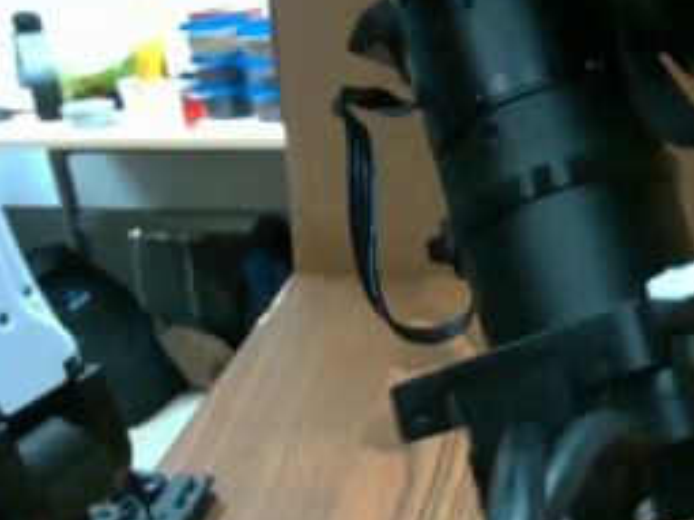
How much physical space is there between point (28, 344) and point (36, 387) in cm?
1.9

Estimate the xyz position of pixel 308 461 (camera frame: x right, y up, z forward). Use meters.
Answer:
(-0.025, -0.144, 0.630)

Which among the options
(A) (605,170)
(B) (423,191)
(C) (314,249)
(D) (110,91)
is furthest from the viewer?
(D) (110,91)

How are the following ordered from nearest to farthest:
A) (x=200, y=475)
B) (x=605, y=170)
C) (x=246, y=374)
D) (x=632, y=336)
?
(x=632, y=336)
(x=605, y=170)
(x=200, y=475)
(x=246, y=374)

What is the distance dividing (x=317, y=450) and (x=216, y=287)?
184.7 centimetres

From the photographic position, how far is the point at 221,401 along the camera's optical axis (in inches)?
28.58

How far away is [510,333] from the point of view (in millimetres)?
201

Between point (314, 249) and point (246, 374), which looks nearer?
point (246, 374)

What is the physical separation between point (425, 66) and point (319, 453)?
1.510 ft

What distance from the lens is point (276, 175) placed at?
249.5cm

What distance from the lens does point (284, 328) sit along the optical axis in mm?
849

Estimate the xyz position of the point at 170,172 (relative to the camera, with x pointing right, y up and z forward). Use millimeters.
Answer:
(-471, 232, 2575)

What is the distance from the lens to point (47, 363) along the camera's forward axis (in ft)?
1.33

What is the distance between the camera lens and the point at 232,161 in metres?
2.53

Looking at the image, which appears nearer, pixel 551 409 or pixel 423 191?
pixel 551 409

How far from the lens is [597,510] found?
7.25 inches

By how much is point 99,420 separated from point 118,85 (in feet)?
6.24

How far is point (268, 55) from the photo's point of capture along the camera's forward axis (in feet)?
6.74

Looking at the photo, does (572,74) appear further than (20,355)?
No

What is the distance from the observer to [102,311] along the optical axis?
229.3 cm

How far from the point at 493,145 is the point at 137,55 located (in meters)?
2.13

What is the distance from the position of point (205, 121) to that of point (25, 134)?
393mm

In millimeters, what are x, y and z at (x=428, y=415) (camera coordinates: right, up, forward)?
(18, -33, 185)
